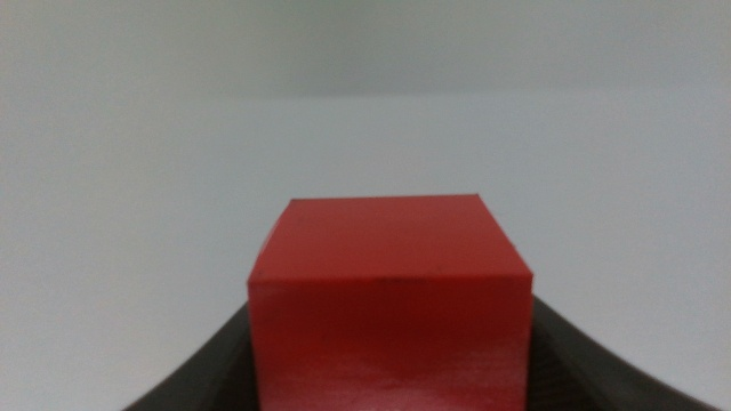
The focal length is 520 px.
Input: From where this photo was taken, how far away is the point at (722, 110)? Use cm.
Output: 20.1 centimeters.
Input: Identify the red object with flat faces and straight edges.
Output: It is a red cube-shaped block.
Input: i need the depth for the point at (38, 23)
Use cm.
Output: 20.2 centimeters.
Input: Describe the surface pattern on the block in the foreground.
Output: Plain, with no visible pattern
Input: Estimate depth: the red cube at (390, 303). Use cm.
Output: 9.3 centimeters.
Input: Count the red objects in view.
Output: There is one red object in view.
